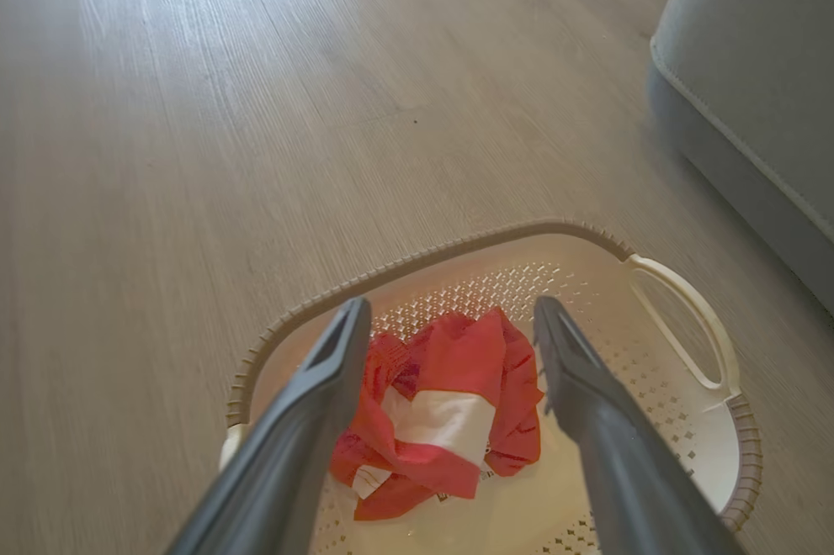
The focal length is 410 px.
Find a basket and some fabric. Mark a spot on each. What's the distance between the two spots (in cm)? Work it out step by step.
Basket: pixel (517, 531), depth ≈ 33.1 cm
Fabric: pixel (446, 415), depth ≈ 26.6 cm
Difference in the image plane ≈ 13.3 cm
Depth difference = 33.1 - 26.6 = 6.5 cm
Straight-line distance = √(difference in the image plane² + depth difference²) = √(13.3² + 6.5²) = 14.8 cm
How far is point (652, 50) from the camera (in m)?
0.505
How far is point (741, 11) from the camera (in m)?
0.387
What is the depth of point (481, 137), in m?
0.568
